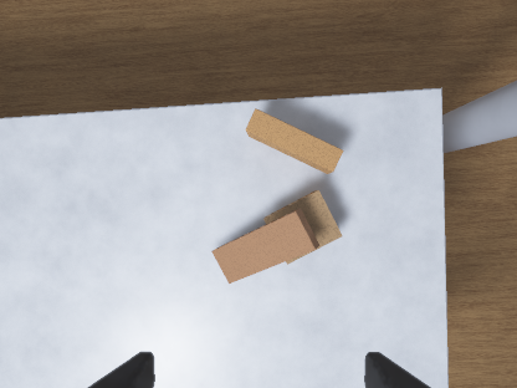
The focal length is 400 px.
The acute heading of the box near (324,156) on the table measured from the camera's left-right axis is 25 deg.
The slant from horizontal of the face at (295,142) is 0 deg.
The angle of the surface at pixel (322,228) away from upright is 90 deg.
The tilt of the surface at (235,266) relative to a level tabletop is 30 deg.
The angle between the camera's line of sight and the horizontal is 87 deg.
